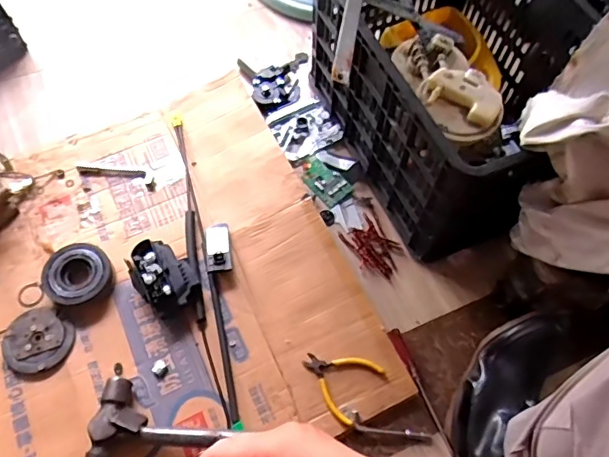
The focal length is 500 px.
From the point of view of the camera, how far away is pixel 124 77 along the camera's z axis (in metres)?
1.072

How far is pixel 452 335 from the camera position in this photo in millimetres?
804

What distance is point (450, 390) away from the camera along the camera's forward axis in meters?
0.769

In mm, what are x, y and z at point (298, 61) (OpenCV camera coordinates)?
(-13, -356, 1074)

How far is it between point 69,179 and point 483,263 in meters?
0.753

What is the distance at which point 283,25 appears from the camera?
112.0cm

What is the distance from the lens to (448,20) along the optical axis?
3.255 ft

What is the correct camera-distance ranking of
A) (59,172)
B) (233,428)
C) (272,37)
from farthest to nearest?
(272,37), (59,172), (233,428)

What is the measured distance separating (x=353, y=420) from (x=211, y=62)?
75.8 cm

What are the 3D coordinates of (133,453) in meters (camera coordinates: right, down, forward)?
(-0.237, 0.311, 0.696)

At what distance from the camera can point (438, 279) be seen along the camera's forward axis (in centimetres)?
85.1

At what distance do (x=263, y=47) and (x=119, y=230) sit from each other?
49.0 cm

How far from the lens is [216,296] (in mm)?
813

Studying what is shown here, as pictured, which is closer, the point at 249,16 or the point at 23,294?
the point at 23,294

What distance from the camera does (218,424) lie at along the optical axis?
0.729 m

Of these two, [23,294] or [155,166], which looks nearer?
[23,294]

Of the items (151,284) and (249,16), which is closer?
(151,284)

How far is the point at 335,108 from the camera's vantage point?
38.11 inches

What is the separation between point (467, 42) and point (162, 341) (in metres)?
0.766

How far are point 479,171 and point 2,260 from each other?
772mm

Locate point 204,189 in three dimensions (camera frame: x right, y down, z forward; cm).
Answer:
(-18.0, -7.0, 90.6)

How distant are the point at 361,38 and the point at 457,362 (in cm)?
50.8

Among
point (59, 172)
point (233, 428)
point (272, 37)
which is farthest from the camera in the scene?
point (272, 37)
